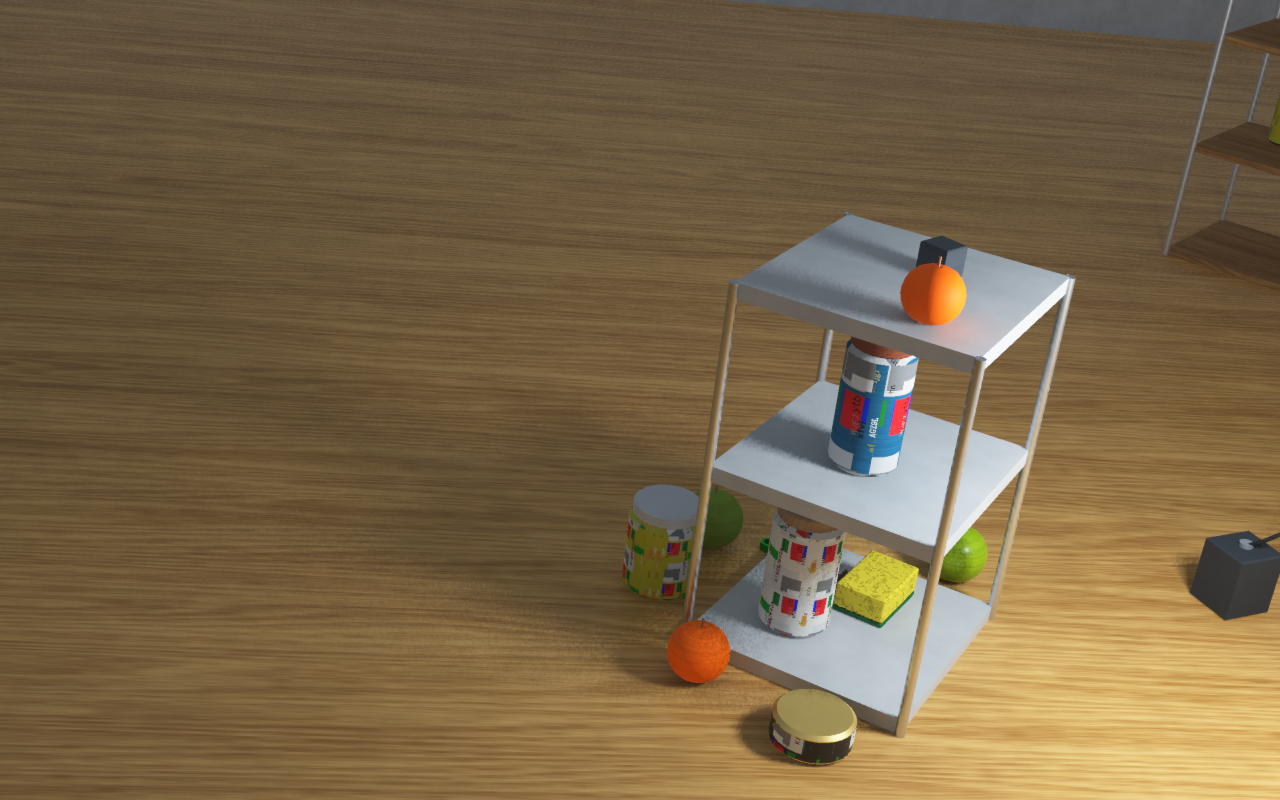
Query: What is the distance between point 502,343 and the sponge at 875,589, measured point to point, in metres?
Result: approx. 0.82 m
Query: Looking at this photo, is the jar at 871,408 or point 1267,552 farther from where the picture was taken?
Result: point 1267,552
Query: How long would a straight line from the can at 812,726 to the block at 944,248 be, in metres?
Result: approx. 0.49 m
Query: distance from camera to the can at 812,726, in metres?
Result: approx. 1.62 m
